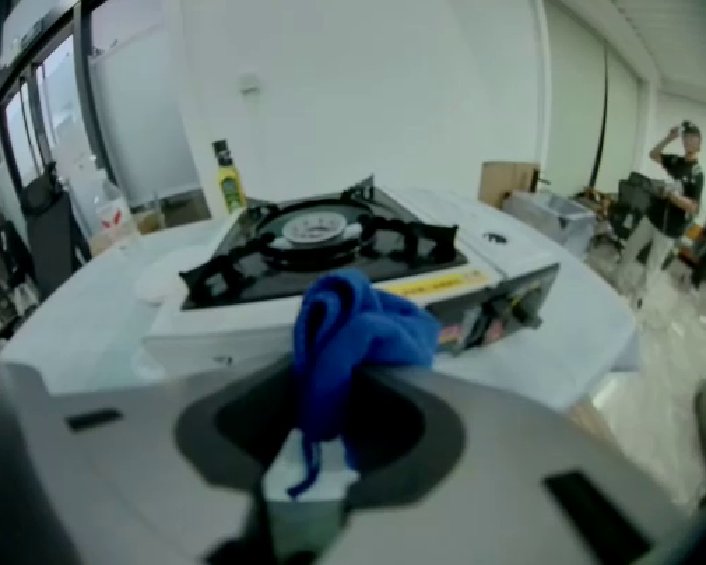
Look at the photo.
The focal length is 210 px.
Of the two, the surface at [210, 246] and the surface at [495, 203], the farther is the surface at [495, 203].
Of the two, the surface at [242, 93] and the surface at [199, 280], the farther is the surface at [242, 93].
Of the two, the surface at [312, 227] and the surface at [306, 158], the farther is the surface at [306, 158].
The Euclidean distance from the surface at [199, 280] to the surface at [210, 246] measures 8.5 centimeters.
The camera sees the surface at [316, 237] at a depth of 19.7 centimeters.
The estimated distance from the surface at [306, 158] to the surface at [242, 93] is 46.8 centimeters.
